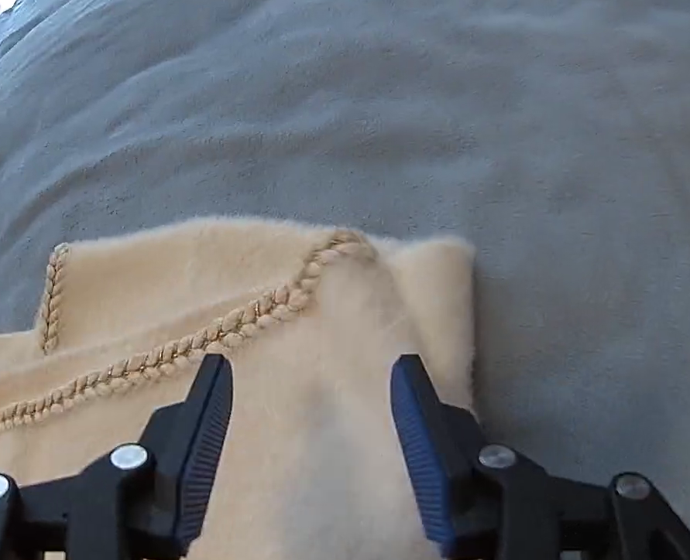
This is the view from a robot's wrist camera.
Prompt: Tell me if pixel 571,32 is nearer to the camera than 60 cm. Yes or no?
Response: Yes.

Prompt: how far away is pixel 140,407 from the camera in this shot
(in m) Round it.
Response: I'd estimate 0.22 m.

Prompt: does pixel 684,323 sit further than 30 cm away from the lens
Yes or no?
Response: No.

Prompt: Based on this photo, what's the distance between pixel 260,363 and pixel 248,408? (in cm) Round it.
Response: My estimate is 2 cm.

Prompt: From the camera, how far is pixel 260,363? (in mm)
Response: It's 202 mm away.

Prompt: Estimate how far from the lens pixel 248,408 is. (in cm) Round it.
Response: 20 cm or so.

